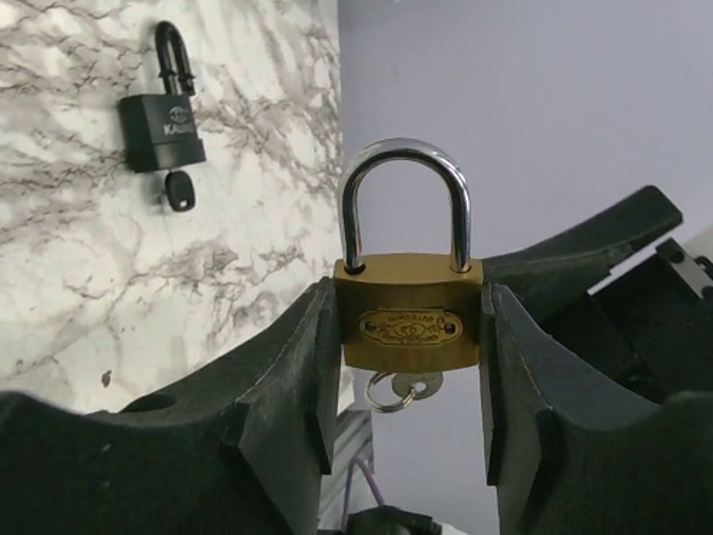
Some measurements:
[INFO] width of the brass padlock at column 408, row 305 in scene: 0.030 m
